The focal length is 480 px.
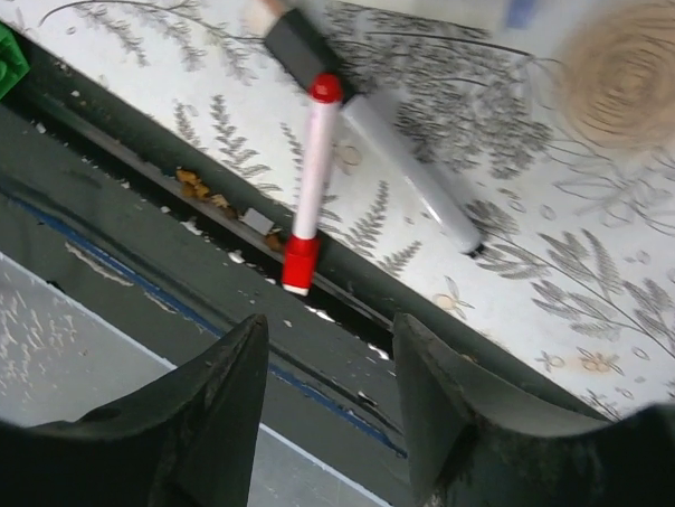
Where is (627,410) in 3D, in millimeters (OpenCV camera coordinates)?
(122, 66, 201)

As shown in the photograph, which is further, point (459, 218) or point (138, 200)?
point (138, 200)

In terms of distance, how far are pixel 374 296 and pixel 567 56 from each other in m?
0.125

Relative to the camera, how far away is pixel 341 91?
154 mm

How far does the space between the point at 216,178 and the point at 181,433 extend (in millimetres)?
184

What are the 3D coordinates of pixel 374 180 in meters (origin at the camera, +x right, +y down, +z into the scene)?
(0.014, -0.027, 0.182)

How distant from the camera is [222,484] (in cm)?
8.7

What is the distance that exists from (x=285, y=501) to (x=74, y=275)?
23.0cm

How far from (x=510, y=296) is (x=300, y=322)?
0.340ft

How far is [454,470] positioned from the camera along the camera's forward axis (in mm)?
71

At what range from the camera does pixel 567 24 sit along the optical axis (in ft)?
0.433

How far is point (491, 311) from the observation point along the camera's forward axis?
0.197m

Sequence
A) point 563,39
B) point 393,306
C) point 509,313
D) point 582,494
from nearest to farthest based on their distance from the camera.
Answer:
point 582,494, point 563,39, point 509,313, point 393,306

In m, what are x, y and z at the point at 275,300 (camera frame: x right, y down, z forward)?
(-0.031, 0.024, 0.241)

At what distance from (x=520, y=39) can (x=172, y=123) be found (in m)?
0.136

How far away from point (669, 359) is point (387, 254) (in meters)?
0.113

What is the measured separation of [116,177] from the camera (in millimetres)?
233

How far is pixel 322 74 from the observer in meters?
0.152

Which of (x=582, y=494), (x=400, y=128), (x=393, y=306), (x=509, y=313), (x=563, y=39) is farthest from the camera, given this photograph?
(x=393, y=306)

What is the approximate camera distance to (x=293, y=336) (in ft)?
0.827

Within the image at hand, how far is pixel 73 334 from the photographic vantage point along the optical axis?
33.9cm

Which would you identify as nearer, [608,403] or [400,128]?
[400,128]
